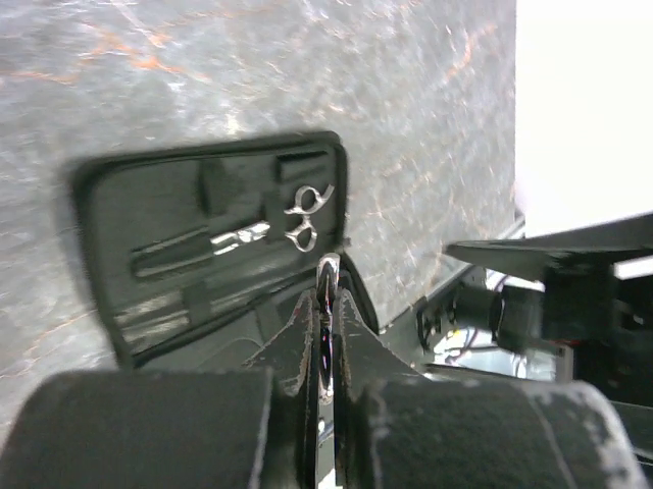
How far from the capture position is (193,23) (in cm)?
26.1

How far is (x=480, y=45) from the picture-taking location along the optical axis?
1.838 feet

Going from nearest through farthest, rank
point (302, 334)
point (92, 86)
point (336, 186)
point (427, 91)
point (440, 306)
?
point (302, 334)
point (92, 86)
point (336, 186)
point (427, 91)
point (440, 306)

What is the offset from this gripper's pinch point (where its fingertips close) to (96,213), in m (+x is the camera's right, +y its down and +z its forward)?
(-0.132, -0.037, 0.075)

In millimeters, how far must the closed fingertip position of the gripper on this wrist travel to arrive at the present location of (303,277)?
205

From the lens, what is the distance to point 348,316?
110 millimetres

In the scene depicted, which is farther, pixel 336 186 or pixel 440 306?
pixel 440 306

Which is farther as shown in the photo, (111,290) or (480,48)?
(480,48)

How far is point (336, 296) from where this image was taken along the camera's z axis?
131mm

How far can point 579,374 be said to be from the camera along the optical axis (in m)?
0.223

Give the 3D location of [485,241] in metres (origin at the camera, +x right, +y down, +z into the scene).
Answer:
(0.093, -0.003, 0.243)

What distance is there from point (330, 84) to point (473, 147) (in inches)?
12.25

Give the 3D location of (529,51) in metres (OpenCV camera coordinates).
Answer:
(0.334, -0.331, 0.672)

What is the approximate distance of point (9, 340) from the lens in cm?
21.3

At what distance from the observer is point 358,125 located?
1.296 feet

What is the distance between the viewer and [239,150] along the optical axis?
11.14 inches

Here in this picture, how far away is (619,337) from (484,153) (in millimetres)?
462

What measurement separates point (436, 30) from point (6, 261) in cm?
47.8

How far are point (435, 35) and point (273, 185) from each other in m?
0.310

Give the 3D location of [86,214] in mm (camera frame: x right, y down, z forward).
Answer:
(-137, -18, 220)

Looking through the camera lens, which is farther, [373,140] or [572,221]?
[572,221]

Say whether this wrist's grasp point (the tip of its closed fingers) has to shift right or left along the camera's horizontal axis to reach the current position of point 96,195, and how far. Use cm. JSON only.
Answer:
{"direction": "left", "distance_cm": 13.1}

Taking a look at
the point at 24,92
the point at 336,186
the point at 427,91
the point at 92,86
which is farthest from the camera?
the point at 427,91

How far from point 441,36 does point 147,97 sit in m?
0.379

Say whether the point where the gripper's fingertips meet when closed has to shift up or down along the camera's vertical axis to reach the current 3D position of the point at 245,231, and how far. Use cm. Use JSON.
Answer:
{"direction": "up", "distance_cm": 2.9}

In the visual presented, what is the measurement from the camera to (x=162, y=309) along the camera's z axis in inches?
10.45

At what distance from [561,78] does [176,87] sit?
25.62 inches
